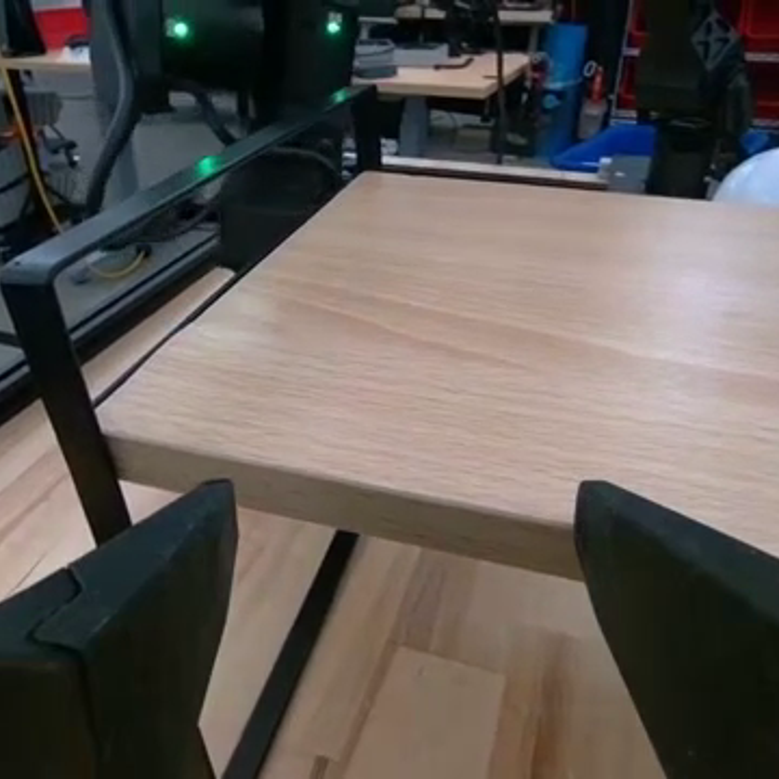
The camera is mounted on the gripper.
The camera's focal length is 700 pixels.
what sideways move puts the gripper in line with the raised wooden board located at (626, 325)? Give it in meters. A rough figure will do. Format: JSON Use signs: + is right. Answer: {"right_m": 0.06}
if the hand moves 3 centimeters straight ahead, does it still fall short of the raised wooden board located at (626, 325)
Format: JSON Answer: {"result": true}
